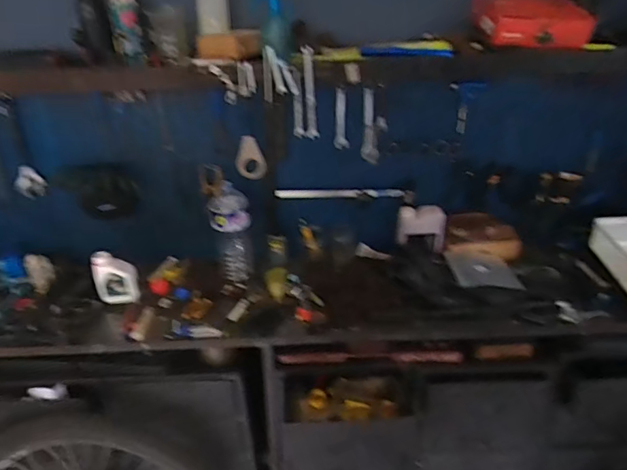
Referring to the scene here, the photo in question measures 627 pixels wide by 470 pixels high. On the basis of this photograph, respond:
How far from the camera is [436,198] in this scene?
4.697 feet

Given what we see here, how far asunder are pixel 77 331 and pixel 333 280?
2.357 feet

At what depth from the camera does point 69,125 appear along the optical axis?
132.3 centimetres

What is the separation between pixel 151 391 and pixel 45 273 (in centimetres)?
48.9

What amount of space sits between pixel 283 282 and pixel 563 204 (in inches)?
32.55

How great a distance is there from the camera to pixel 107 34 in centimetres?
115.7

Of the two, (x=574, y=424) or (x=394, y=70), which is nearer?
(x=394, y=70)

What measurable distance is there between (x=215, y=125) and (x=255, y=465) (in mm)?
1017

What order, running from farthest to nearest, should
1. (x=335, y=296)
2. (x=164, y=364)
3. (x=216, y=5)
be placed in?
(x=335, y=296)
(x=164, y=364)
(x=216, y=5)

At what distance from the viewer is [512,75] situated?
1.35 metres

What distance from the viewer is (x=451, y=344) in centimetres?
123.7

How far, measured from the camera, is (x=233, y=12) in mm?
1150

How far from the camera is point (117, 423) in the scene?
1.26 m

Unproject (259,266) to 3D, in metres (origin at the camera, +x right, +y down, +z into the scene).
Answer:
(-0.167, 0.097, 1.443)

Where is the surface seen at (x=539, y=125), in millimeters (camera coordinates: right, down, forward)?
(652, -315, 1350)

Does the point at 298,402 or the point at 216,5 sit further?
the point at 298,402

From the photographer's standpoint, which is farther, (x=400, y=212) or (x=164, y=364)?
(x=400, y=212)

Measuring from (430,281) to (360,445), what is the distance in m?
0.47

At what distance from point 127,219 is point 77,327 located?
372 mm

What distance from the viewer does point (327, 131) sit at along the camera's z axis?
1321mm

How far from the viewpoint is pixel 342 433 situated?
3.971ft

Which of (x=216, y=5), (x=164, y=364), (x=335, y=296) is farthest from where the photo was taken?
(x=335, y=296)

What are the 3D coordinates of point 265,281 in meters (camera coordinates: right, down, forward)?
(-0.142, 0.138, 1.384)
